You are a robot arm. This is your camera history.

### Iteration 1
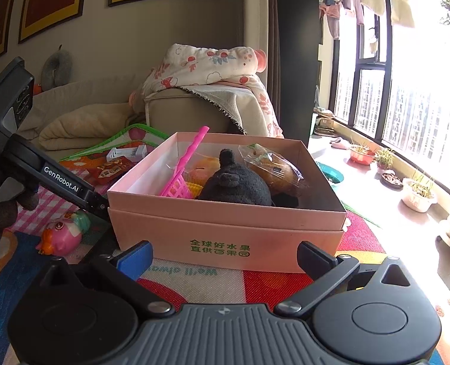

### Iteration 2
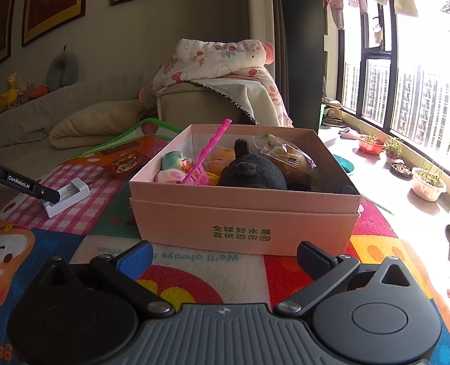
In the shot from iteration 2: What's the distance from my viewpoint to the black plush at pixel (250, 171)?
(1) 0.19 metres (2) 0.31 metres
1
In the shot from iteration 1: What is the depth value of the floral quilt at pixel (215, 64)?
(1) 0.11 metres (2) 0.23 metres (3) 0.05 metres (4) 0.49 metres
4
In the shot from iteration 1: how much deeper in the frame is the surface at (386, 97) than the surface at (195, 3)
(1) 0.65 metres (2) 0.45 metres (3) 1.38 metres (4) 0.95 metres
4
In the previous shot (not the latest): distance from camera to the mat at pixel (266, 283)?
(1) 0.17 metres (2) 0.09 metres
1
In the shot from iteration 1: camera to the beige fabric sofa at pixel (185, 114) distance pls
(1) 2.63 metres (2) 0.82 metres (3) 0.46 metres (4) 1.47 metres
3
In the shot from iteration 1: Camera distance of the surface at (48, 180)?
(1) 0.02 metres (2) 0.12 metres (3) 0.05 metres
2
